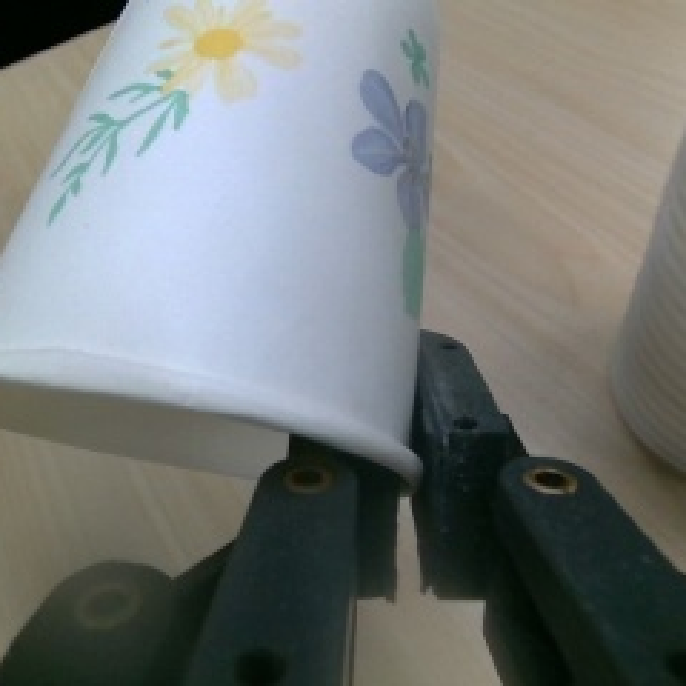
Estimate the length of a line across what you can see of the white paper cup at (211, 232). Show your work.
True size ≈ 5.6 cm
Edge pixels: (19, 224), (422, 242)
Size in the image = √((422 - 19)² + (242 - 224)²) = 403 px
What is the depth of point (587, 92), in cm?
28.8
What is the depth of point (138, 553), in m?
0.183
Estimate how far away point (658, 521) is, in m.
0.165
